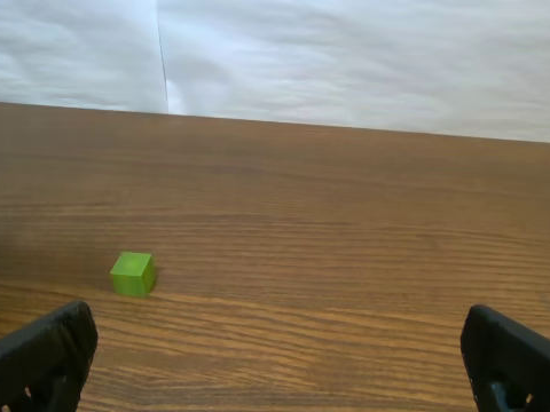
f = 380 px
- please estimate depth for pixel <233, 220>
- Approximately 41.7 centimetres
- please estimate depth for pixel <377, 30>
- Approximately 55.2 centimetres
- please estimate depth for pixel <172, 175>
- Approximately 48.9 centimetres
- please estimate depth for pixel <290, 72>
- Approximately 59.7 centimetres
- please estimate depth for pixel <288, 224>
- Approximately 41.4 centimetres
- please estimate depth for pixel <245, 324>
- Approximately 30.2 centimetres
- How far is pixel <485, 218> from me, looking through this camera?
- Approximately 44.1 centimetres
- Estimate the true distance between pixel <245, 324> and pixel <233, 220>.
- Approximately 14.2 centimetres
